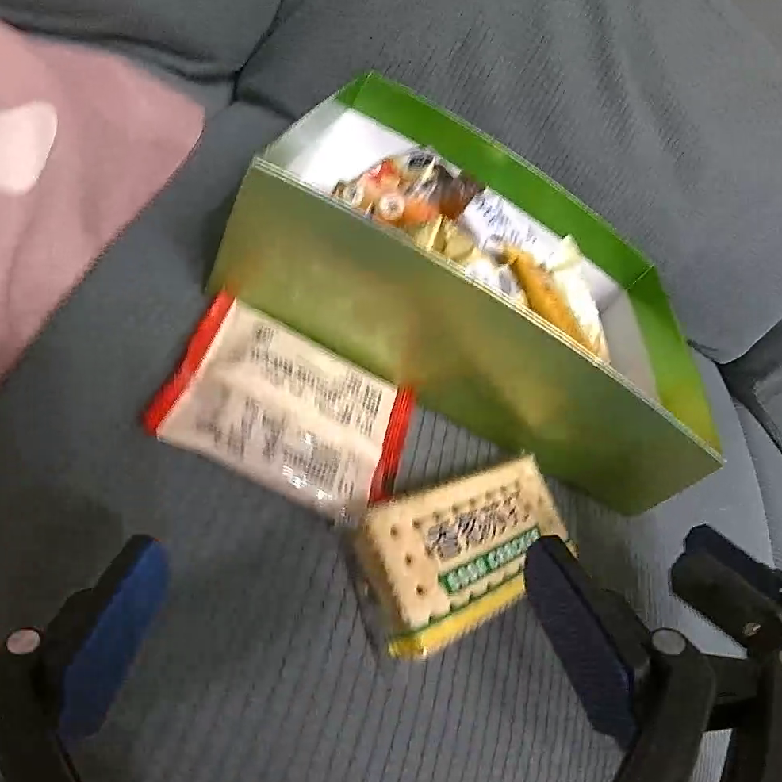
The green box located at (x=335, y=275) is how far from the white packet located at (x=255, y=396)?
A: 0.055m
B: 0.210m
C: 0.410m
D: 0.107m
A
how long the white packet located at (x=255, y=396) in real life
A: 0.094m
B: 0.020m
C: 0.044m
A
How far does the green box lie from the point of view of this shot?
A: 0.556m
B: 0.317m
C: 0.180m
D: 0.976m
C
